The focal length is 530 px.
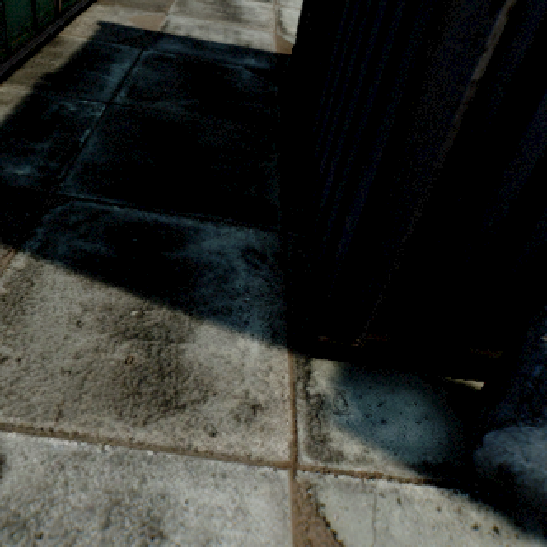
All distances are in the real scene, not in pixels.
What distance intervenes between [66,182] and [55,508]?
2730 mm

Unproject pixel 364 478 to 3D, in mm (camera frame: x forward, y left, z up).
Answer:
(2854, -454, -1039)

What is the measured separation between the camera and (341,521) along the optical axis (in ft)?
8.72

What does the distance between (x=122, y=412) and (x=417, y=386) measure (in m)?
1.78

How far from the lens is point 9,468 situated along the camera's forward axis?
2476 millimetres

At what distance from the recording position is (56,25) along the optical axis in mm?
6278

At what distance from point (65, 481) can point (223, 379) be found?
0.99 meters

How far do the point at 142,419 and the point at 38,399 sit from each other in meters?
0.56

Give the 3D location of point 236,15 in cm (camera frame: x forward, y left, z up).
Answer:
(924, 71, 474)

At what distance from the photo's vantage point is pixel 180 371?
10.2 ft

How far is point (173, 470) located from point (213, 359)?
2.39 feet

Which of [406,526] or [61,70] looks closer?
[406,526]

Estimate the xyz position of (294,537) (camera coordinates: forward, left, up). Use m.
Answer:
(2.55, -0.08, -1.20)

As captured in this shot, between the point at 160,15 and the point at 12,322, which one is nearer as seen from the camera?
the point at 12,322

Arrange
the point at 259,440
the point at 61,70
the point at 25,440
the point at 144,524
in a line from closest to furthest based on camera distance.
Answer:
the point at 144,524
the point at 25,440
the point at 259,440
the point at 61,70

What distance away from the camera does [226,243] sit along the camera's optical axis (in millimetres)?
4098

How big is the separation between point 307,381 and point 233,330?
1.87 feet

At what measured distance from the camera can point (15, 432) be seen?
2.61m

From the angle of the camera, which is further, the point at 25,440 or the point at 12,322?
the point at 12,322

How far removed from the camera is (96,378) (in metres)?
2.94

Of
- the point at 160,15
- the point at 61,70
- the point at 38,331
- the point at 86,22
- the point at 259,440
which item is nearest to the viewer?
the point at 259,440

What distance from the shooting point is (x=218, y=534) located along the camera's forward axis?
248cm

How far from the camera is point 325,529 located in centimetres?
261
